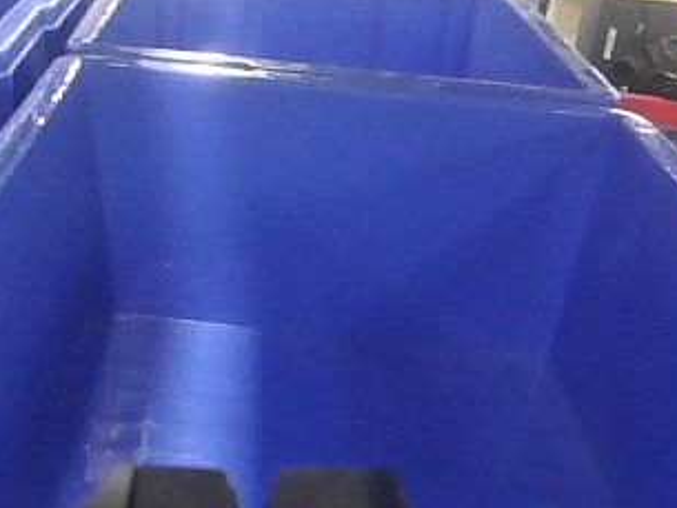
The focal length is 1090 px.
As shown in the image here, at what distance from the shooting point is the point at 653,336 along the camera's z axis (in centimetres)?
57.6

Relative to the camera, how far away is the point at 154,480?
0.116 m

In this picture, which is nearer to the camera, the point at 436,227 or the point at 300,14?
the point at 436,227

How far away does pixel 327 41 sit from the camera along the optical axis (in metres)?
1.070

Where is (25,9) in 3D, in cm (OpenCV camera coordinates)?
(-17.9, -14.1, 61.9)

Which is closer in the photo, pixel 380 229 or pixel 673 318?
pixel 673 318

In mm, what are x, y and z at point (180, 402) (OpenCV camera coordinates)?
(-89, 85, 614)

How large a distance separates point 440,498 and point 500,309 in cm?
17.5

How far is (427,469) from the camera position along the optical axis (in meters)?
0.595

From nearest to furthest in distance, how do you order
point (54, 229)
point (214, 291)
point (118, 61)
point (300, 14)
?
point (54, 229) → point (118, 61) → point (214, 291) → point (300, 14)

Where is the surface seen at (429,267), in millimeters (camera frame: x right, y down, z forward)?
(57, 9, 700)

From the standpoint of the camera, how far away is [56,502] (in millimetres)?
514

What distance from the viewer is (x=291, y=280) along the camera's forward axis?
27.40 inches

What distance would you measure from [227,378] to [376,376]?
0.093 metres

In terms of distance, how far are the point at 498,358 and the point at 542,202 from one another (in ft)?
0.344

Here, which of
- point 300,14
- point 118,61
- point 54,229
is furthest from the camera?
point 300,14

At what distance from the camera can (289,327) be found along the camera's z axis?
0.708m

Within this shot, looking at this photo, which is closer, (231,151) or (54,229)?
(54,229)

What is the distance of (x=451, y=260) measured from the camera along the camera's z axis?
699 millimetres

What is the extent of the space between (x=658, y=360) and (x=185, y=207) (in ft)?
0.934

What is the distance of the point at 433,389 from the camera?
0.672m

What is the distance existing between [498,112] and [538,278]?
0.111m

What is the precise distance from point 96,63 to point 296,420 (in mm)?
240
